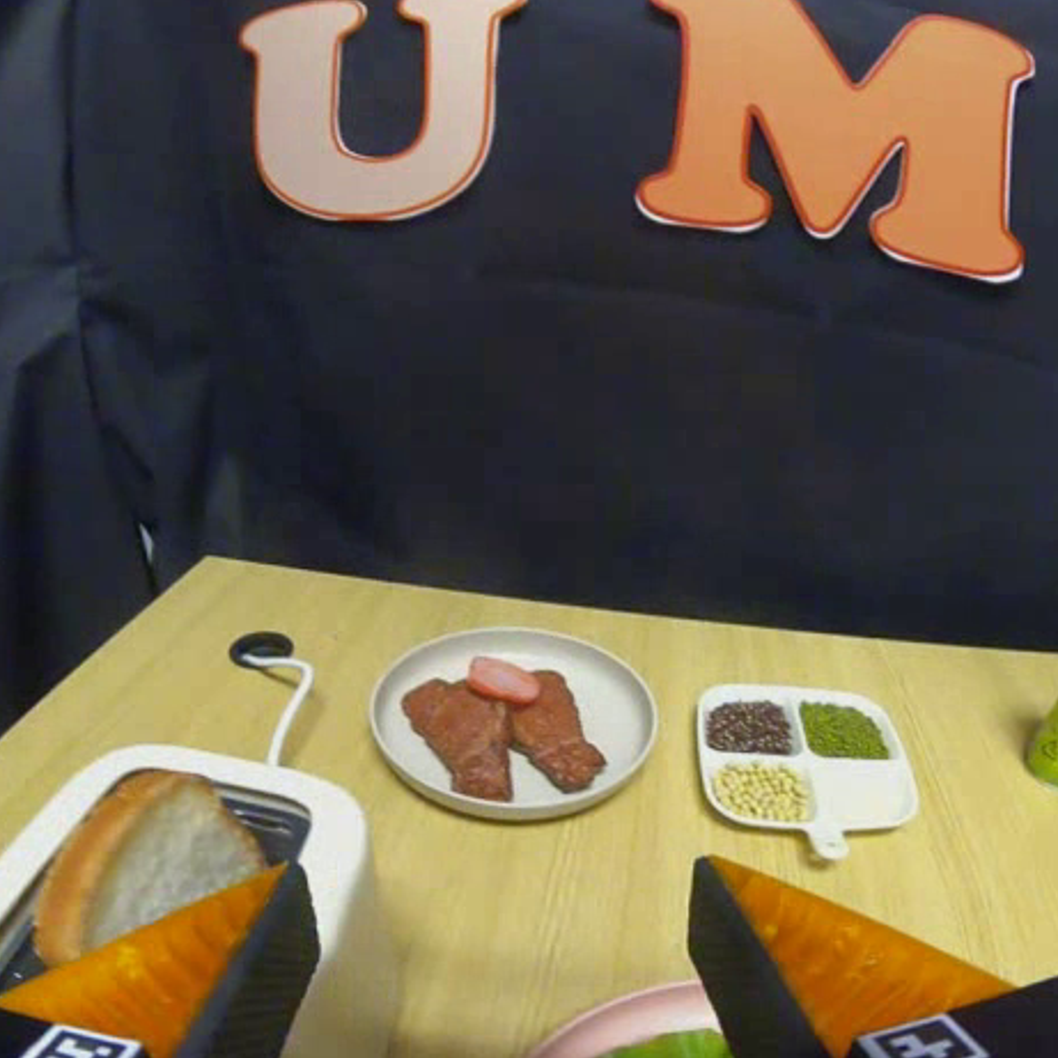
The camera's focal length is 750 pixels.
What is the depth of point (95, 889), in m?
0.147
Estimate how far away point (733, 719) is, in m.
0.536
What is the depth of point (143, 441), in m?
0.870
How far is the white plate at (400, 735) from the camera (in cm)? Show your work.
True size ≈ 20.3 cm
Edge pixels: (372, 724), (657, 724)
Size in the image = 657 - 372 = 285 px
Distance from the camera = focal length · true size / size in the image = 750 · 20.3 / 285 = 53.4 cm
